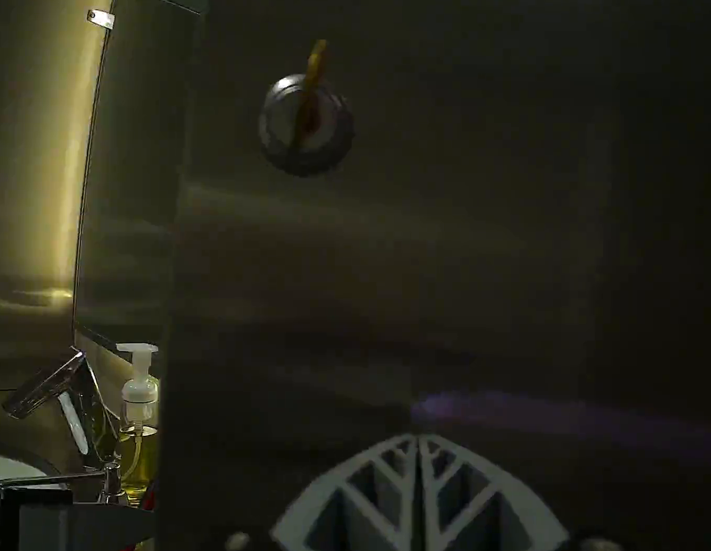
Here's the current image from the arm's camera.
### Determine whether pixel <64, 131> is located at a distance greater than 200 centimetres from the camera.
No.

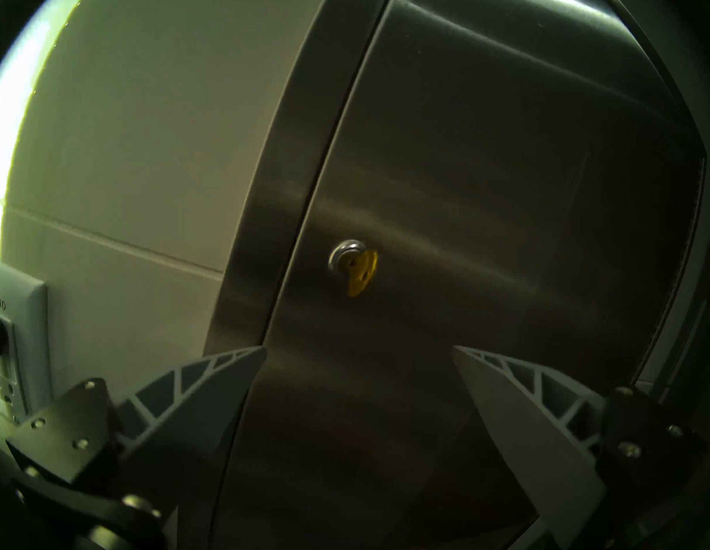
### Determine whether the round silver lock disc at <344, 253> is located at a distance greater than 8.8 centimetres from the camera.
Yes.

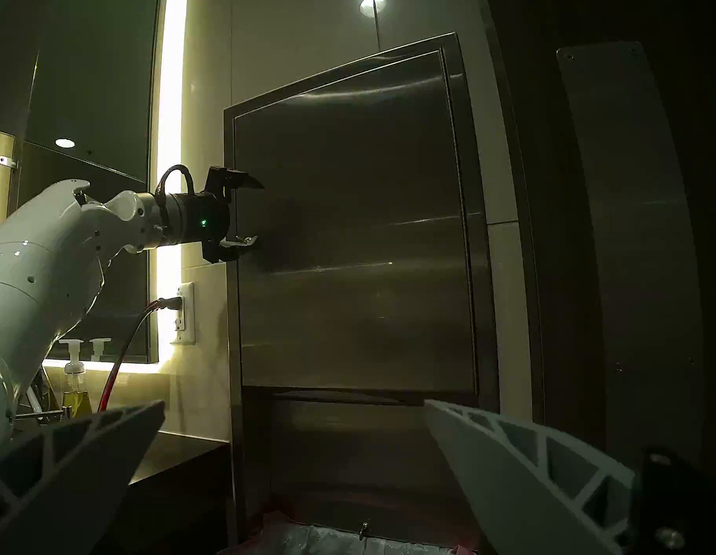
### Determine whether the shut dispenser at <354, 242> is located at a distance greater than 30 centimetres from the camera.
Yes.

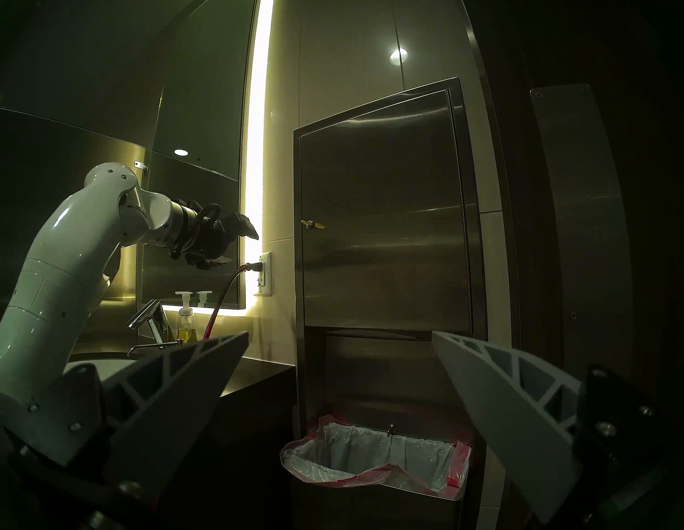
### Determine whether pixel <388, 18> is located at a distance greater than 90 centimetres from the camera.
No.

